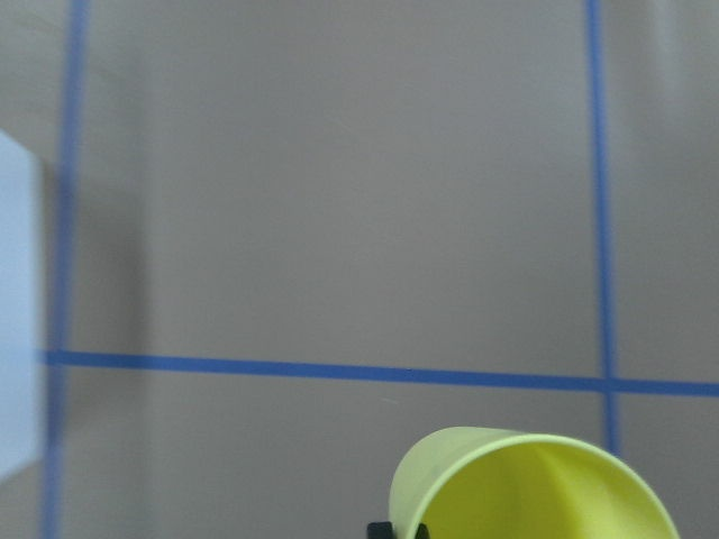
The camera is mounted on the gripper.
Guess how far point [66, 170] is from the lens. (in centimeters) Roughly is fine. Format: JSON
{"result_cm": 40}
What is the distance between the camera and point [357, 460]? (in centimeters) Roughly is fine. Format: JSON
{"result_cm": 38}
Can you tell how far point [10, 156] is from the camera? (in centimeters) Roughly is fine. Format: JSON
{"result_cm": 40}
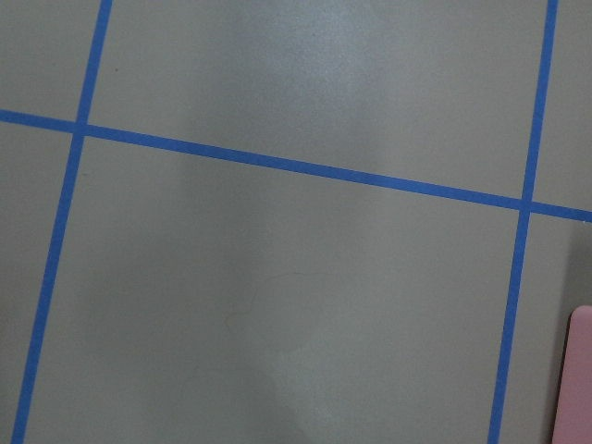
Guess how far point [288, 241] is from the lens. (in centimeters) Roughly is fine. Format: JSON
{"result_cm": 37}
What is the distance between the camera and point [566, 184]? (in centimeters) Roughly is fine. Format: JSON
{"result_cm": 39}
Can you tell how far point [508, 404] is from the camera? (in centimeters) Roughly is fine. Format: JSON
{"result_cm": 38}
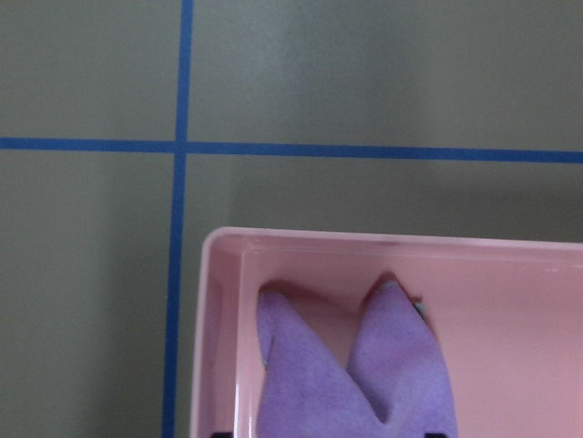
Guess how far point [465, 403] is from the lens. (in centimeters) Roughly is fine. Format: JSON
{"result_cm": 33}
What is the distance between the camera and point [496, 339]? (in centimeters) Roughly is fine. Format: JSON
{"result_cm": 34}
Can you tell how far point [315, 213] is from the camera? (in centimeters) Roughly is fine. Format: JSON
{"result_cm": 35}
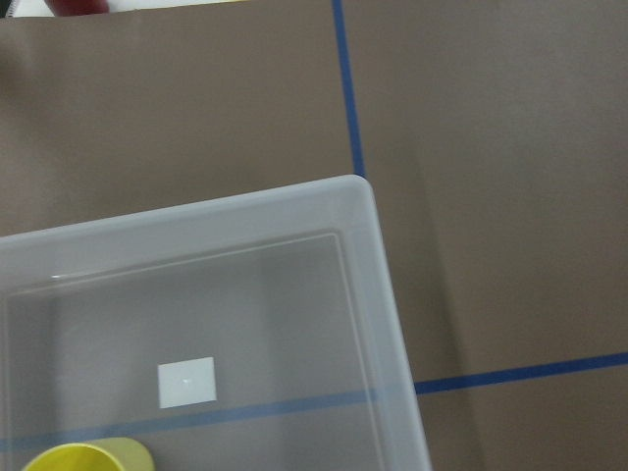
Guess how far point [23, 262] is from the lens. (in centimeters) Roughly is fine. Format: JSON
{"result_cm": 34}
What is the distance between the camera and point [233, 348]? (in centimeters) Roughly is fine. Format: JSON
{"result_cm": 38}
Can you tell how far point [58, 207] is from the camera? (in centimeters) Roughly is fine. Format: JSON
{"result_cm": 41}
